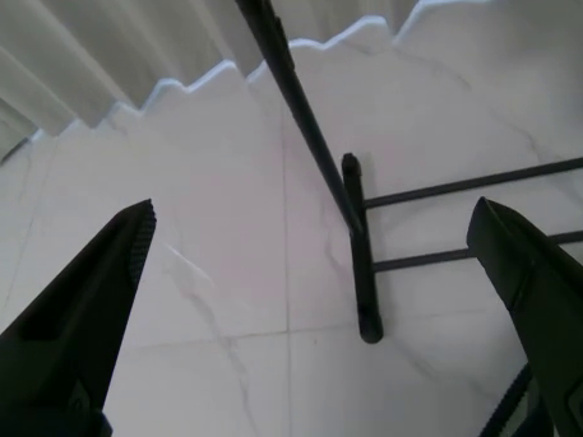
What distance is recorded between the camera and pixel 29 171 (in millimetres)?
1295

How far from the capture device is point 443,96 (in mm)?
944

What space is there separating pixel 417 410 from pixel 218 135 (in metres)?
0.80

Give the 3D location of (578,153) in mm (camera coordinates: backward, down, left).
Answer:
(-786, -121, -536)

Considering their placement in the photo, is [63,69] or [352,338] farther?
[63,69]

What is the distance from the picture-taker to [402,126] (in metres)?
0.94

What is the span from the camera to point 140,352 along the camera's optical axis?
87.9 centimetres

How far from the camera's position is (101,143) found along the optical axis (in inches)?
49.01

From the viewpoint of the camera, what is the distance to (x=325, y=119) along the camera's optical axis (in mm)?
1017

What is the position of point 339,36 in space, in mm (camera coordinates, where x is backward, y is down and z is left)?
(-1121, -489, -130)

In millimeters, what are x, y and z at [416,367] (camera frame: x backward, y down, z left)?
(-703, 253, -211)

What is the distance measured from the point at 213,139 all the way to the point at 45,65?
505 millimetres

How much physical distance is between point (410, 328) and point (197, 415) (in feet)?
1.42

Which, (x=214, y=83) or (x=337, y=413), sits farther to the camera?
(x=214, y=83)

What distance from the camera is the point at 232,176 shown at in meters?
1.03

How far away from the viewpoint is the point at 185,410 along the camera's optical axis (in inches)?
31.11

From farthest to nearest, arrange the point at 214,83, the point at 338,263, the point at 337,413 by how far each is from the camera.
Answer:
the point at 214,83
the point at 338,263
the point at 337,413

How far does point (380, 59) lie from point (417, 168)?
0.35 m

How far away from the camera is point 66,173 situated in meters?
1.23

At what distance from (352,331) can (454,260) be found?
22.7 centimetres

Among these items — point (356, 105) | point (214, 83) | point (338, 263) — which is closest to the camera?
point (338, 263)

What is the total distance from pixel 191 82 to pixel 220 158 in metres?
0.31
